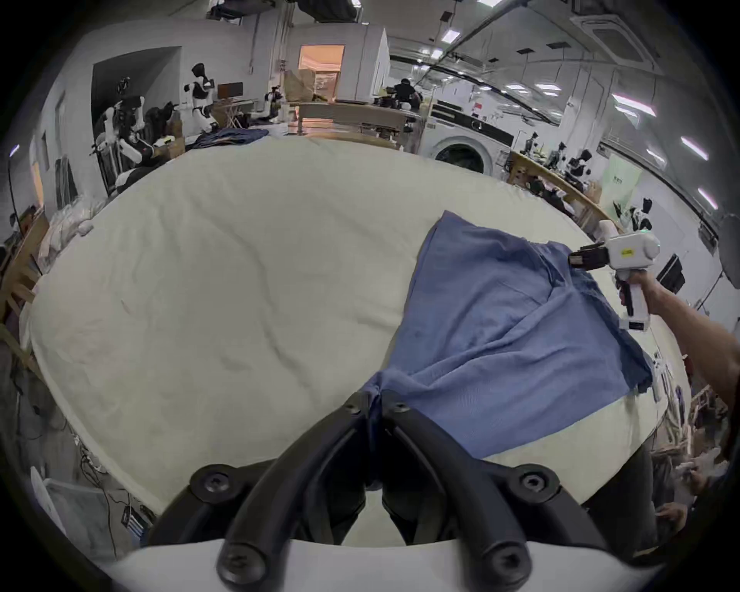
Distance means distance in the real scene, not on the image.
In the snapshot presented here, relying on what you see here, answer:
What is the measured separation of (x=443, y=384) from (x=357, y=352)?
3.01 inches

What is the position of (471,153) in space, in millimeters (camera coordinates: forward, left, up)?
(1120, -653, 919)

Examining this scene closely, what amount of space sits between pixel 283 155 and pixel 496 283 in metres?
0.621

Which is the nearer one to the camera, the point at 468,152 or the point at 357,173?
the point at 357,173

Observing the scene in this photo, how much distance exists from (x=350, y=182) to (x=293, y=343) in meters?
0.379

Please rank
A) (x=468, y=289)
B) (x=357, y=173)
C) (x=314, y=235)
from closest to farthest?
1. (x=468, y=289)
2. (x=314, y=235)
3. (x=357, y=173)

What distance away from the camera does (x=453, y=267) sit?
0.905ft

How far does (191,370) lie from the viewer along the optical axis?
14.0 cm

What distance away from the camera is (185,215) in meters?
0.271

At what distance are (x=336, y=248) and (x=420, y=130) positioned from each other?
4.282ft

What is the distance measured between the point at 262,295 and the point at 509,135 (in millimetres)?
1605

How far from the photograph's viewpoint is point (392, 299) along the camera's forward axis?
9.13 inches

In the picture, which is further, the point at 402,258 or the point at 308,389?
the point at 402,258

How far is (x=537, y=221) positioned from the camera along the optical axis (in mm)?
577

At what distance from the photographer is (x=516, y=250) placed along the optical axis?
12.19 inches

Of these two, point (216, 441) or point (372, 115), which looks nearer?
point (216, 441)

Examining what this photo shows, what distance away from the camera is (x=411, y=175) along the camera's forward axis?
0.548 meters

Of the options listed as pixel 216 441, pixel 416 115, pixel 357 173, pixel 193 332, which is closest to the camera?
pixel 216 441

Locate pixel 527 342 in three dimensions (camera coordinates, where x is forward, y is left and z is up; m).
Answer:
(0.202, -0.175, -0.051)

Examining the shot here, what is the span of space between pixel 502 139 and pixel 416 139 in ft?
1.861

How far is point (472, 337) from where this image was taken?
0.213 metres

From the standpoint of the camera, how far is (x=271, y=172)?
416 millimetres

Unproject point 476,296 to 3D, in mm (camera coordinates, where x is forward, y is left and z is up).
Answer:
(234, -121, 1)
